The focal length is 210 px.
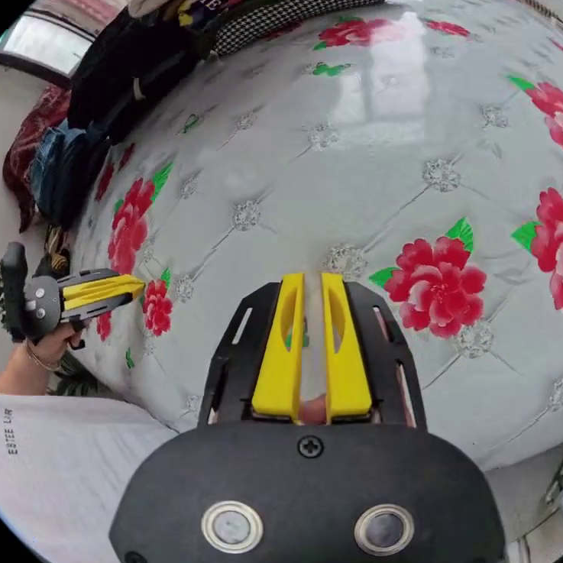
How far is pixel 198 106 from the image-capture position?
29.0 cm

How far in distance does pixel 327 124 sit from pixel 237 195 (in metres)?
0.122

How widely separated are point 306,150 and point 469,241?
6.76 inches

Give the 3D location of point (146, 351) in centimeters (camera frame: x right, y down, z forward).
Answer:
(-19.9, 10.1, 27.2)

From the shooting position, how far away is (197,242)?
24.0cm

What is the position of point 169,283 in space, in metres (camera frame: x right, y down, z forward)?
(-0.145, 0.003, 0.258)

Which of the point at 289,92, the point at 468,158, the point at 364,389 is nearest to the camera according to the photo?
the point at 364,389

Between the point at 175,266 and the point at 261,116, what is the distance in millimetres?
217

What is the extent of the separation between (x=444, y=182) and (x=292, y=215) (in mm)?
138

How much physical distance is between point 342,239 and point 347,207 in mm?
29

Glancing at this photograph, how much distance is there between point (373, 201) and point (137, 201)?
38.9 centimetres

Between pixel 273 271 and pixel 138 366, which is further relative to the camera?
pixel 138 366

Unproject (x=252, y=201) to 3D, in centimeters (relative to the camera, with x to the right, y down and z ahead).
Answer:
(-3.1, -8.2, 21.2)

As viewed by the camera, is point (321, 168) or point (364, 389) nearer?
point (364, 389)

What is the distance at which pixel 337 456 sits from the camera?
41 mm

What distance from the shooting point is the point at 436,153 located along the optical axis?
0.450 ft

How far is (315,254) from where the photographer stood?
0.179 meters

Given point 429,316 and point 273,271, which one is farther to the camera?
point 273,271

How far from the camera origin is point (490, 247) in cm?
11.7

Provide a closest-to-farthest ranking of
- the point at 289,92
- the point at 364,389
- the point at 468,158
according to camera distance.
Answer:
the point at 364,389
the point at 468,158
the point at 289,92

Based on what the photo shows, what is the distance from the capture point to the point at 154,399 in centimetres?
26.0

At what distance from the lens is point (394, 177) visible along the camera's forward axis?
0.154m

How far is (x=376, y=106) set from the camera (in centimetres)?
16.2
